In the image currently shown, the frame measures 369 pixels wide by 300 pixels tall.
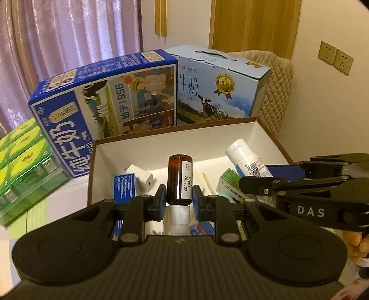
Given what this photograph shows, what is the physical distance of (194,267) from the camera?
46mm

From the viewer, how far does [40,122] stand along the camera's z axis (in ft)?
0.770

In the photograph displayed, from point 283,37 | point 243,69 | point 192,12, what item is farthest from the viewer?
point 283,37

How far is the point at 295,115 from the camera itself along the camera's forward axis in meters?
0.744

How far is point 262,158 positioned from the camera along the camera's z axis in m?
0.358

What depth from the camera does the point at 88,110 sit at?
0.894ft

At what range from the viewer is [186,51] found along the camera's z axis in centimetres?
40.5

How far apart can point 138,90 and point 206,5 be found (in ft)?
1.213

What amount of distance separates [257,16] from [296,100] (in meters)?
0.485

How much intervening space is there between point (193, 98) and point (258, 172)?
0.314 meters

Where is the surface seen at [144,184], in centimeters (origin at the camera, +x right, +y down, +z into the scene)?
(-7.0, 7.3, 32.8)

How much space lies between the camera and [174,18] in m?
0.574

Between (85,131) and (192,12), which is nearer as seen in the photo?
(85,131)

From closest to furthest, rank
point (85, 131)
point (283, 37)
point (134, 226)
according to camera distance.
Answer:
point (134, 226), point (85, 131), point (283, 37)

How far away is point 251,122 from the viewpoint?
357 mm

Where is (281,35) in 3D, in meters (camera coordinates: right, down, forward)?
(0.434, -0.473, 0.526)

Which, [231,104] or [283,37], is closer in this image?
[231,104]

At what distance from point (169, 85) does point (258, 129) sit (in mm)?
215

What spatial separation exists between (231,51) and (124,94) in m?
0.407

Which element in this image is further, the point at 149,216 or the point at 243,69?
the point at 243,69

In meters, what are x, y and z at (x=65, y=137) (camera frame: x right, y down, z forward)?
(-0.224, -0.019, 0.282)

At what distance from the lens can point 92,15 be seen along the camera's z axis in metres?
0.750

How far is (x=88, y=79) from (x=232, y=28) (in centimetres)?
45.7
